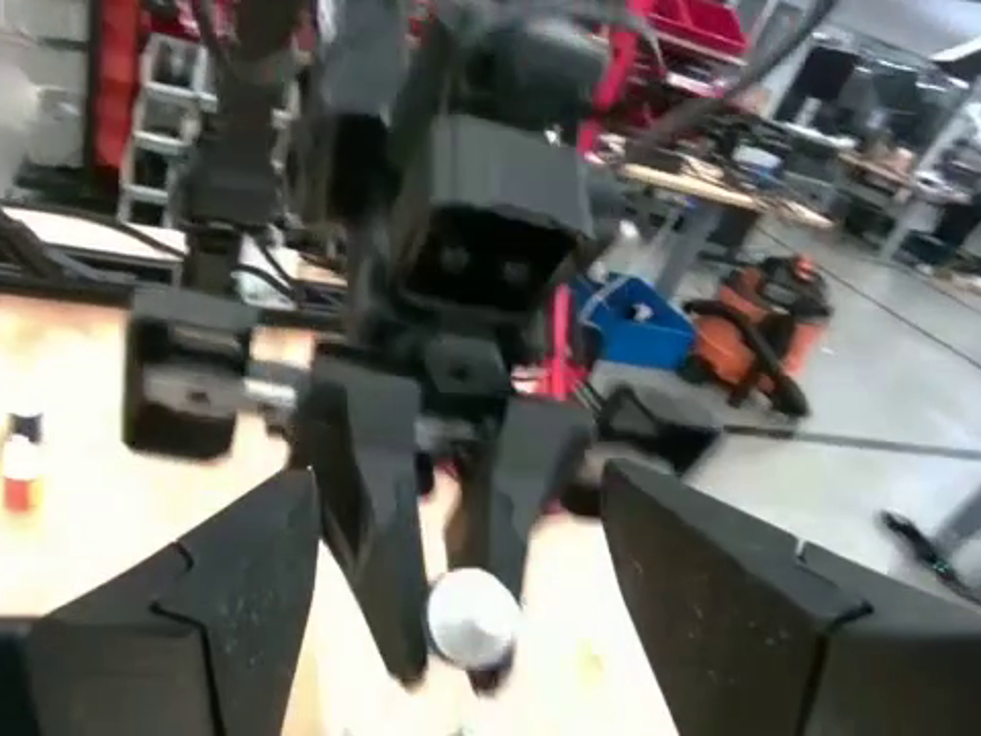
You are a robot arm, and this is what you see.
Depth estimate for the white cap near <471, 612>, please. ~142 millimetres.
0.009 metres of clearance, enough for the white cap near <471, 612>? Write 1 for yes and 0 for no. 0
